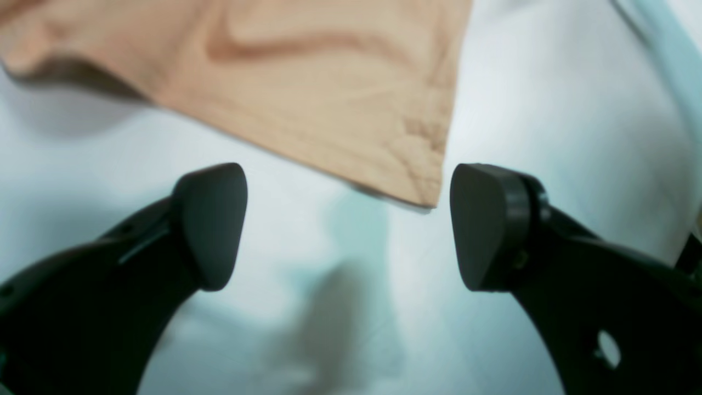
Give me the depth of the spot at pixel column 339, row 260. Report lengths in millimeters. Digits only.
146
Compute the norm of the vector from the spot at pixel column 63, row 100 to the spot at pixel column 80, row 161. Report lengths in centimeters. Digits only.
3.3
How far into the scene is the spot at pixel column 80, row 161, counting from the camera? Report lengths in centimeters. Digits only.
13.6
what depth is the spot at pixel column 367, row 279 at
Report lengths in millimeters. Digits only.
147
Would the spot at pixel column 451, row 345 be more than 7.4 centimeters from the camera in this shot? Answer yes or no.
Yes
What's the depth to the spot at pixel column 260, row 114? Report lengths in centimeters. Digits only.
15.4
